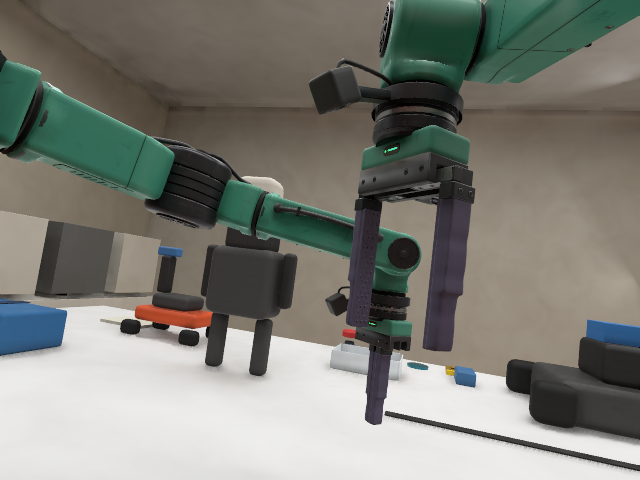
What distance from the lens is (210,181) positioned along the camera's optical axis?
479 millimetres

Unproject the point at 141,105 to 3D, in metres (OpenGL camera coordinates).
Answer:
(-2.434, 1.834, -5.403)

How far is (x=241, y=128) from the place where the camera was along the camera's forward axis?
556.5 centimetres

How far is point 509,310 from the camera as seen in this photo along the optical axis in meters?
4.41

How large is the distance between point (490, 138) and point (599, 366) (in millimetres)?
3996

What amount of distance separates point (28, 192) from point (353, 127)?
3.71 m

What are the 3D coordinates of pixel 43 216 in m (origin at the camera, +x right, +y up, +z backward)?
(-2.937, 0.250, -4.208)

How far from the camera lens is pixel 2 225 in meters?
2.23

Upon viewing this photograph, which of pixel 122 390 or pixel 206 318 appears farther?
pixel 206 318

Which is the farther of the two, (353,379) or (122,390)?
(353,379)

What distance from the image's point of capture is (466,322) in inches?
177.69

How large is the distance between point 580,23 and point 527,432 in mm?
1121

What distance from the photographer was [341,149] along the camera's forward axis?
514.6cm

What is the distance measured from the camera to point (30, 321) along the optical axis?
3.917 ft

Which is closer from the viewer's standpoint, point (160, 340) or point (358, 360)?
point (358, 360)

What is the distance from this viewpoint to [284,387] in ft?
3.86

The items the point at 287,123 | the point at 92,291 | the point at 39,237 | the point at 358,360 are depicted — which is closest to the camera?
the point at 358,360

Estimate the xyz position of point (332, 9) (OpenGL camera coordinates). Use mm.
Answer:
(105, 1929, -3315)

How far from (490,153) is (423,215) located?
3.457 feet

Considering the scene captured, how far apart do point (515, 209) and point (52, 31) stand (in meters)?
5.33

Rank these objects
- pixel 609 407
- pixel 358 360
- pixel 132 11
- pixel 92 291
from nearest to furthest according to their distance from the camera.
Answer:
pixel 609 407, pixel 358 360, pixel 92 291, pixel 132 11

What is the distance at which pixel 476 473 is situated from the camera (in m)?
0.77

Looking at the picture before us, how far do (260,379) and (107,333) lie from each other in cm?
77.2
